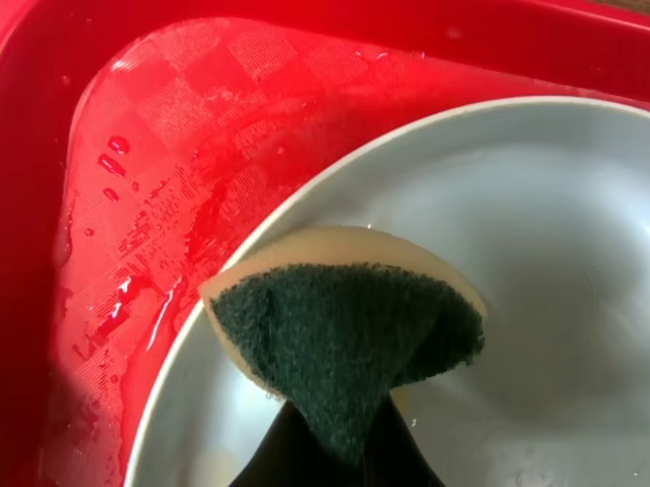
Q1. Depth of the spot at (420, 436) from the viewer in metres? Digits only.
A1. 0.109

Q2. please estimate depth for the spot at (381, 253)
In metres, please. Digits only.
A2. 0.097

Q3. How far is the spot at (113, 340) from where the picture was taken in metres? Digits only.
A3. 0.101

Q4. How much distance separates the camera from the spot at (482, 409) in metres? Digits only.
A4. 0.111

